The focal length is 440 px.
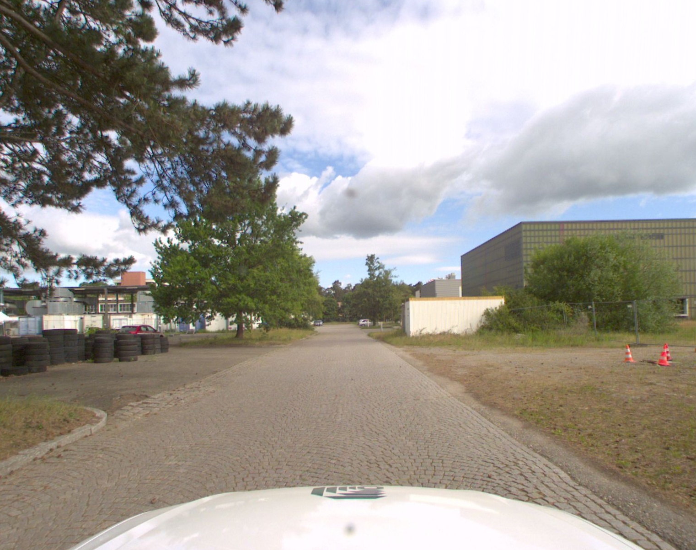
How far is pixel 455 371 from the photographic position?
12349 mm

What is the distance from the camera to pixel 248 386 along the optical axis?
10.5 meters

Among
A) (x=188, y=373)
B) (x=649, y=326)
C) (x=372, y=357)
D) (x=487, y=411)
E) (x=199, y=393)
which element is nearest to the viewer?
(x=487, y=411)

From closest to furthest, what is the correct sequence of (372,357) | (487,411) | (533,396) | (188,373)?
(487,411) < (533,396) < (188,373) < (372,357)

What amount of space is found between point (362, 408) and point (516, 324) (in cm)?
2198

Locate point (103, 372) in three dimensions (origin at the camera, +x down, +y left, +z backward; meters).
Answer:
(3.01, 7.56, -13.36)

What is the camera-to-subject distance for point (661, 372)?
416 inches

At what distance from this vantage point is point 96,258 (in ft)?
37.1

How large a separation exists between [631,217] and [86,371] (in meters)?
46.9

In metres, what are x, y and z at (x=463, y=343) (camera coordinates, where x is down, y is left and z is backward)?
(3.60, -5.98, -22.98)

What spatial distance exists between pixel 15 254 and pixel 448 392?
9.77 metres

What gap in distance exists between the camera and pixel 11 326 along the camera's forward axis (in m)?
63.8

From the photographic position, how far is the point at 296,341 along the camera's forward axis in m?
32.2

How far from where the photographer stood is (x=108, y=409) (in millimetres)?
7609

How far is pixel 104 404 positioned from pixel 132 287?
6227 cm

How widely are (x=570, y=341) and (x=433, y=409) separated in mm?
16756

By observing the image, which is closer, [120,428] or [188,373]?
[120,428]

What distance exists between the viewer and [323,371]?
1293 cm

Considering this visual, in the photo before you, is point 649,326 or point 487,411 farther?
point 649,326

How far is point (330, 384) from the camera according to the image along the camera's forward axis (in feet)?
33.6

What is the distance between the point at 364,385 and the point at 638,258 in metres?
24.8

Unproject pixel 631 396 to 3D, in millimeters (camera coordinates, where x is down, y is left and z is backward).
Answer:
(2163, -5070, -7841)
